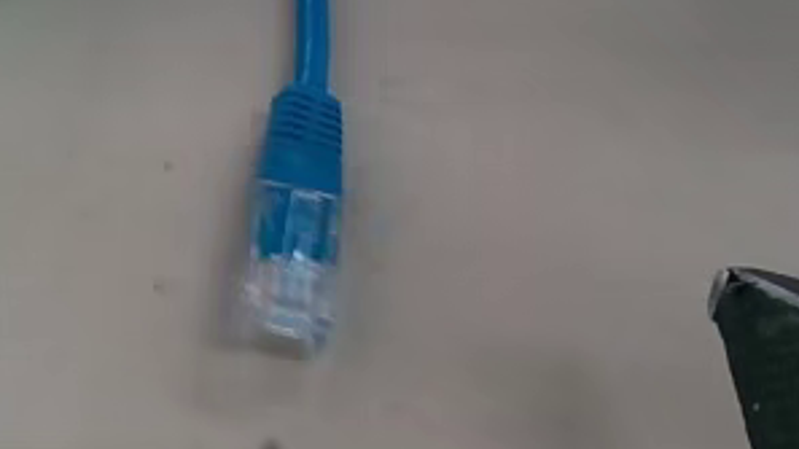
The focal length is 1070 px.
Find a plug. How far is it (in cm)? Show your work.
Pixel: (299, 173)
Endpoints: (253, 215), (336, 221)
Span in the image = sqrt((336 - 253)^2 + (221 - 215)^2) = 83 px
Physical span ≈ 1.1 cm
Depth = focal length * physical span / span in the image = 1070 * 1.1 / 83 = 14.2 cm
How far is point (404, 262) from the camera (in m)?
0.134
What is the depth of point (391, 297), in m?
0.131
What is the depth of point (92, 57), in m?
0.157
